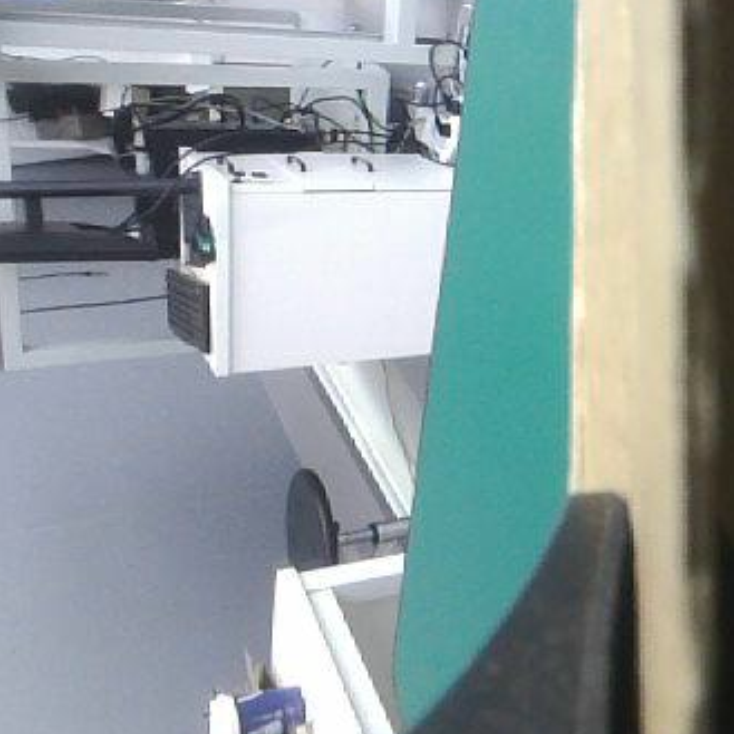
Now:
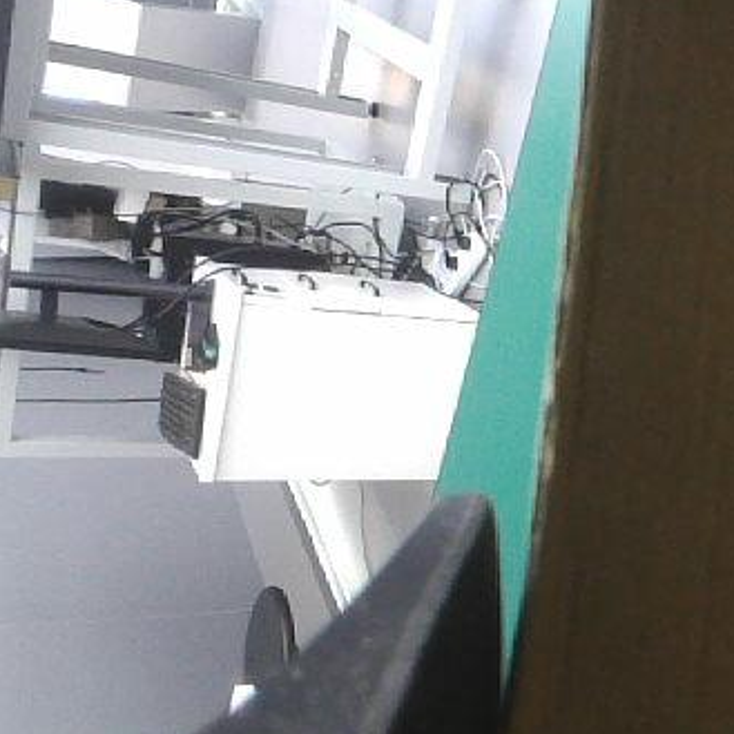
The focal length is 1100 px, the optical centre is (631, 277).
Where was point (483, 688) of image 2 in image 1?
on the gripper
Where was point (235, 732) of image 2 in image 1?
on the gripper
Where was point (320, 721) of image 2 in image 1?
on the gripper
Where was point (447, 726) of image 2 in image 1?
on the gripper
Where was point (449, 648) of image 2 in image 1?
on the gripper
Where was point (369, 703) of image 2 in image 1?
on the gripper
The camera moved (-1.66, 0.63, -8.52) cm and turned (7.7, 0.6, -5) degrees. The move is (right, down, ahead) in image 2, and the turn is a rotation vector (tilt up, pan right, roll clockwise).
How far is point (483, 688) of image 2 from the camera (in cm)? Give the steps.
Same point in image 1: it moves with the camera, so can't triangulate
Depth by eye ≈ 10.8 cm
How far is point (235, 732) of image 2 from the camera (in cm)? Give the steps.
Same point in image 1: it moves with the camera, so can't triangulate
Depth by eye ≈ 7.4 cm
